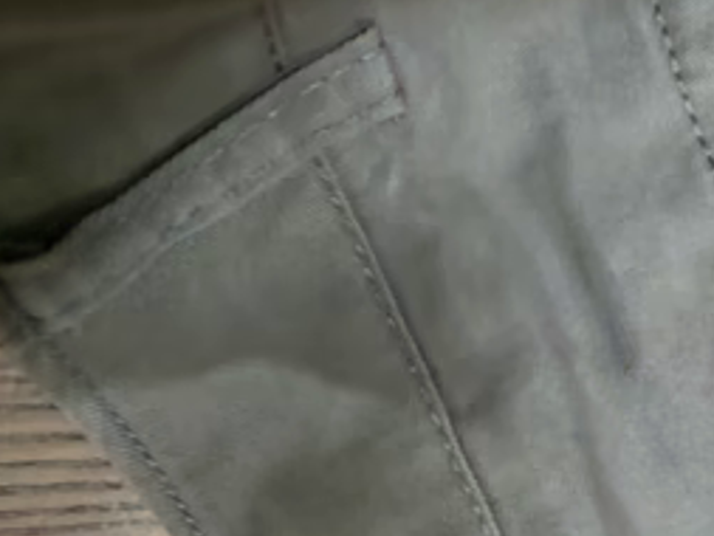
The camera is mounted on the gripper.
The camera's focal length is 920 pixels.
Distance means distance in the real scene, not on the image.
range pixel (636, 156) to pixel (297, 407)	6.0 cm
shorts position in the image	(560, 280)
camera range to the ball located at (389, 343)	not found
